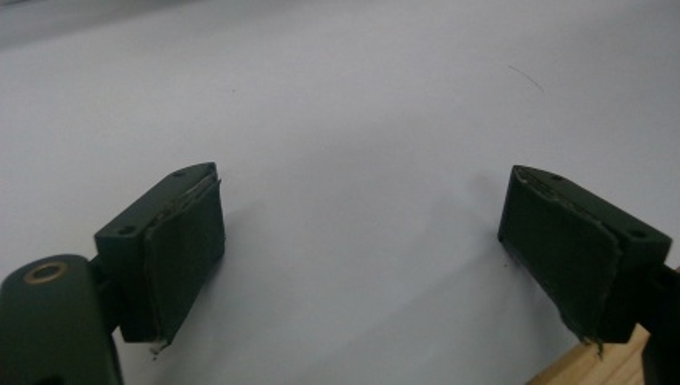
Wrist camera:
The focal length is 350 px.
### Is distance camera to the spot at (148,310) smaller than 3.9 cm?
nope

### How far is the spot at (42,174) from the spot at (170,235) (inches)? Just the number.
3.3

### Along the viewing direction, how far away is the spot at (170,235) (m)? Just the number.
0.067

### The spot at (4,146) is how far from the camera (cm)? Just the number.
12.1

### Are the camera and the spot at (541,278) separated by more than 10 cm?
nope

